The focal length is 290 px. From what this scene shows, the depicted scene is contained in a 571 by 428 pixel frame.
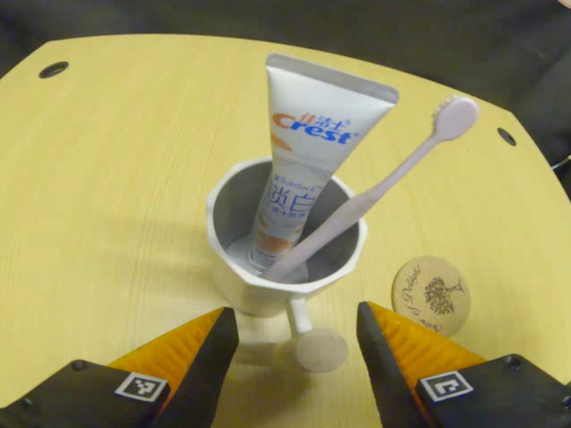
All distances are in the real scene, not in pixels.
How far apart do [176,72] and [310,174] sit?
0.38m

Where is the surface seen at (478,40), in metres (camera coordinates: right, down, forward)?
(0.419, -0.420, 0.410)

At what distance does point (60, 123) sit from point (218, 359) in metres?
0.37

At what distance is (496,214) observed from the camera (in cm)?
34.8

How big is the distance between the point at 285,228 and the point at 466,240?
0.27 meters

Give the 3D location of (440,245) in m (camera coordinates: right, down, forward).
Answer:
(0.178, 0.045, 0.298)

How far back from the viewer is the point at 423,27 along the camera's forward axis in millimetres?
416

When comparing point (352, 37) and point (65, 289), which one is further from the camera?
point (352, 37)

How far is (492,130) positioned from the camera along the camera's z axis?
0.49 metres

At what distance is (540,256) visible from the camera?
0.32m

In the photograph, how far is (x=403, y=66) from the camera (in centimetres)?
51.4

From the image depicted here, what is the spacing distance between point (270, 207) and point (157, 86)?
1.065ft

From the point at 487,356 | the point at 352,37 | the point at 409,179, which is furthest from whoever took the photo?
the point at 352,37

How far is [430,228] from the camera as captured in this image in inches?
12.14

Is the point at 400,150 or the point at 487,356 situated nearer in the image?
the point at 487,356

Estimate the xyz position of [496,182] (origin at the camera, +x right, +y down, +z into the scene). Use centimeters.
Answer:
(35.5, -5.2, 38.9)

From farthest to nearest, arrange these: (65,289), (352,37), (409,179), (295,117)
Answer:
(352,37) > (409,179) > (65,289) > (295,117)

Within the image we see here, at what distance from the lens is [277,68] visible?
3.78 inches

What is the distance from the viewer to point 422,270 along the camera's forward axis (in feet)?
0.90

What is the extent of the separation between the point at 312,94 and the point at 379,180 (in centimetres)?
25.8

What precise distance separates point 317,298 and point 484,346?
0.708ft

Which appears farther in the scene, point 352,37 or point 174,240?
point 352,37

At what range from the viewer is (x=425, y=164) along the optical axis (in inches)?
14.47
